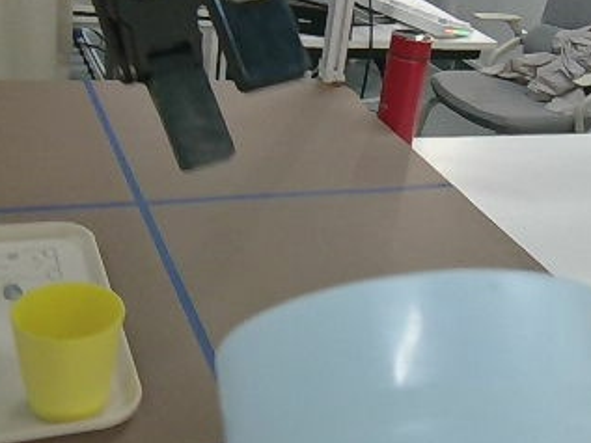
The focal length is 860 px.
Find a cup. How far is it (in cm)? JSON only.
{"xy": [66, 324], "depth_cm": 63.9}
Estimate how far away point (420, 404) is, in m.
0.12
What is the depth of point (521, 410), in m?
0.13
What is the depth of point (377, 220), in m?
1.00
